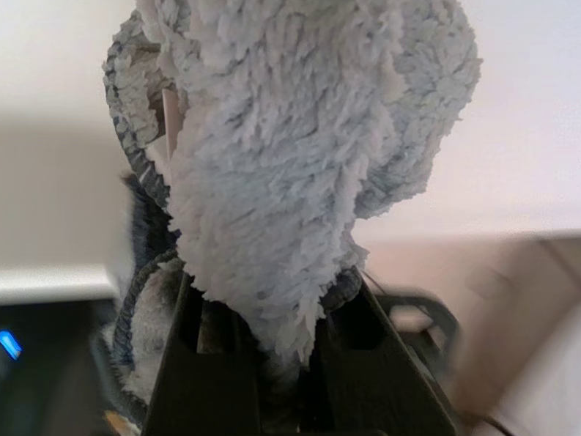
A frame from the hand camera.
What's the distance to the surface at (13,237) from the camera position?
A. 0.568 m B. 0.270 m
B.
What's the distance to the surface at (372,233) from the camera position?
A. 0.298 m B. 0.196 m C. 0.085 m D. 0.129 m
A.
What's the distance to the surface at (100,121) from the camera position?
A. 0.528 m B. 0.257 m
B.
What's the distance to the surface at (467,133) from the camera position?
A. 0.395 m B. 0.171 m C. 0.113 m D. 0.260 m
D.
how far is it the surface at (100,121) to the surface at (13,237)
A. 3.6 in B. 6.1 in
A.
